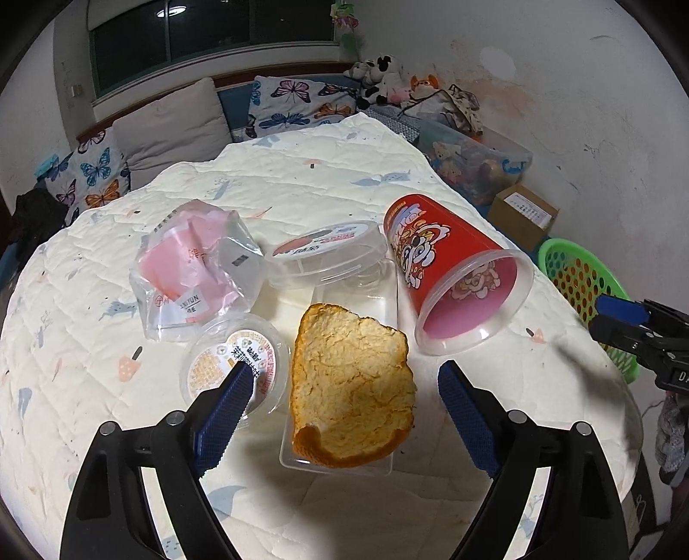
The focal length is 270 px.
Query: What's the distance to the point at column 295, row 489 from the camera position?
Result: 0.12 m, roughly.
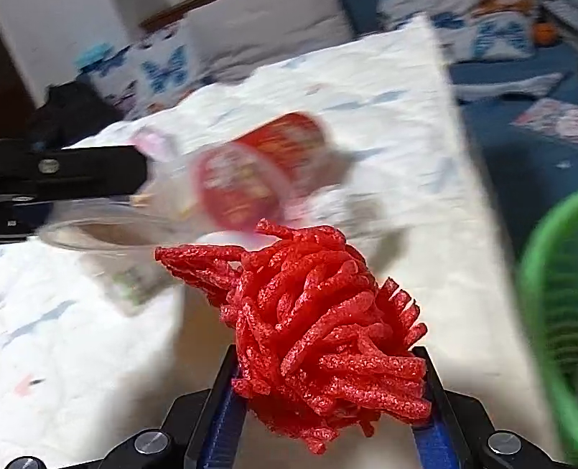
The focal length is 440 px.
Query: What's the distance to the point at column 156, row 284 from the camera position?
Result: 0.32 m, roughly.
